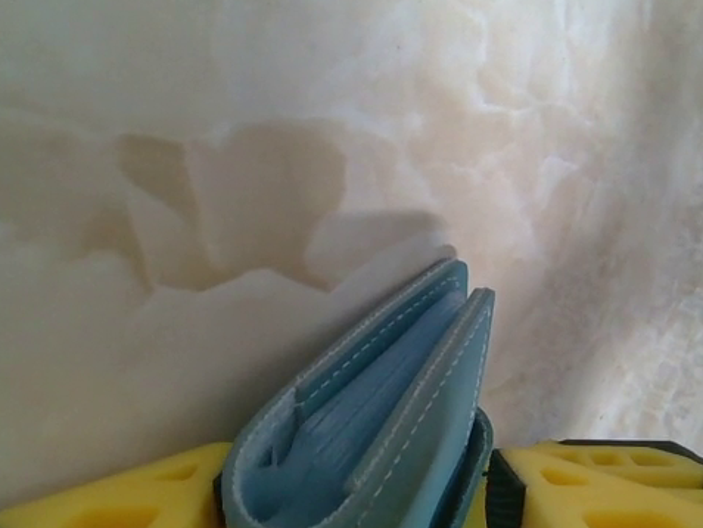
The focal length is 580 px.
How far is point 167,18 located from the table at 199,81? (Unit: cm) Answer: 0.9 centimeters
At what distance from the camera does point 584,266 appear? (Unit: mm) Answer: 187 millimeters
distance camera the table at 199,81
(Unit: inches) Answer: 3.0 inches
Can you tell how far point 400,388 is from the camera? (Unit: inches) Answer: 3.8 inches
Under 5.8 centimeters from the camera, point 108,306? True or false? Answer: False
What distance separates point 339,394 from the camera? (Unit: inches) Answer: 3.8 inches
